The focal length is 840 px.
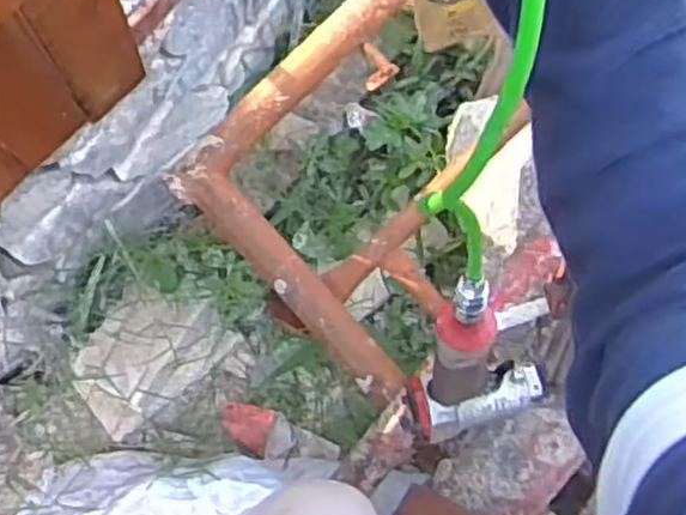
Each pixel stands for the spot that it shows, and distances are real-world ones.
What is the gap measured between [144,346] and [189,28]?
1.311ft

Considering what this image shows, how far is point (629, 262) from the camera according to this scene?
0.354 metres

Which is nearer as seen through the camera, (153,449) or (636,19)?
(636,19)

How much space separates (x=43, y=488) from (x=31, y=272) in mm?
281

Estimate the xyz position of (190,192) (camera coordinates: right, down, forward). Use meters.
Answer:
(-0.158, -0.068, 0.881)

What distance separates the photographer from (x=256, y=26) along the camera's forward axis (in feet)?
3.543

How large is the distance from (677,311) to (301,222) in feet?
2.551

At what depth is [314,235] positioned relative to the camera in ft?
3.503

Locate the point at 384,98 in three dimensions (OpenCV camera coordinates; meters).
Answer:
(0.058, -0.219, 1.161)

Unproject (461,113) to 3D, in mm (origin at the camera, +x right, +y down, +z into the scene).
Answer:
(143, -174, 1013)

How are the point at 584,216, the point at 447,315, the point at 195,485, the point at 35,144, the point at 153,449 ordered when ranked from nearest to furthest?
the point at 584,216, the point at 447,315, the point at 35,144, the point at 195,485, the point at 153,449

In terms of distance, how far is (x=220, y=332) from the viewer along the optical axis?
43.18 inches

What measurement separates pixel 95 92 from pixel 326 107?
0.381m

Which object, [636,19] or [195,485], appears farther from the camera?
[195,485]

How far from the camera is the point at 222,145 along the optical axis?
87.9cm

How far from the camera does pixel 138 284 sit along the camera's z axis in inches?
42.91

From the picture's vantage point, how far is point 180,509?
3.238ft

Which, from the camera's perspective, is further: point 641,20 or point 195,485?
point 195,485

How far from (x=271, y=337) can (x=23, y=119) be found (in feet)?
1.488

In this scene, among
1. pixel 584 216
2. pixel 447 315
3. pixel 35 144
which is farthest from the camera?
pixel 35 144

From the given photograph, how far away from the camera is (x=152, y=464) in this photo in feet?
3.452

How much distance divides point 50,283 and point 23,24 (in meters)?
0.489

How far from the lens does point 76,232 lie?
102.1 cm
